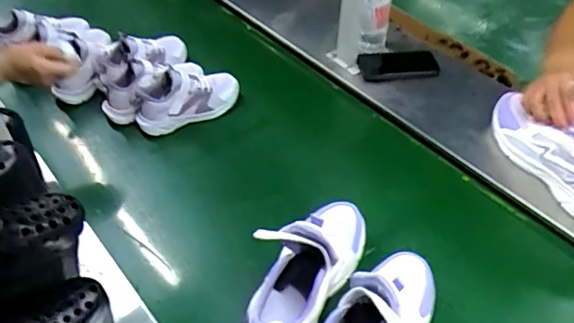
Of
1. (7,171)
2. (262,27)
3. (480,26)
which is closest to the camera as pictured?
(7,171)

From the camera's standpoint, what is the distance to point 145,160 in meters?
1.035

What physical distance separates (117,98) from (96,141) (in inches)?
4.96

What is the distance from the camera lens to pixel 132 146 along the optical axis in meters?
1.037

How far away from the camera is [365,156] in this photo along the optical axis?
0.974 meters

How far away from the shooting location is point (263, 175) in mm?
1036

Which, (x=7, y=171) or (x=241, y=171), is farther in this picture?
(x=241, y=171)

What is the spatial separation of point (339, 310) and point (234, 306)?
0.263 metres

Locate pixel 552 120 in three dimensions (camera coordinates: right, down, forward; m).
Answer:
(0.423, -0.066, 0.818)

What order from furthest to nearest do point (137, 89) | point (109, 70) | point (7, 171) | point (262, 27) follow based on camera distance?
point (262, 27) → point (109, 70) → point (137, 89) → point (7, 171)

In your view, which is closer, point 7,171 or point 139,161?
point 7,171

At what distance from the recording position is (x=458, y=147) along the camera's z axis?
39.43 inches

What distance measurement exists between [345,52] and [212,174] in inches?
15.90

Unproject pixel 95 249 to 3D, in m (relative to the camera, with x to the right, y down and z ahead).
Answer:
(-0.286, 0.132, 0.770)

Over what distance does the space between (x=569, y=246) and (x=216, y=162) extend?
641mm

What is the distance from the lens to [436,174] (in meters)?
0.913

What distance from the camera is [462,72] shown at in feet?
3.360

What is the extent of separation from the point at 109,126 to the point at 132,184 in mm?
132

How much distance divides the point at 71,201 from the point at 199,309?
34.1cm

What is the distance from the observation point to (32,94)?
3.452ft

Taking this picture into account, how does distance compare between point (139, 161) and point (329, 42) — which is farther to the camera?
point (329, 42)

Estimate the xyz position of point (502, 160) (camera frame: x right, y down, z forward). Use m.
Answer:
(0.381, -0.002, 0.906)

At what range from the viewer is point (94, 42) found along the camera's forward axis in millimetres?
1108
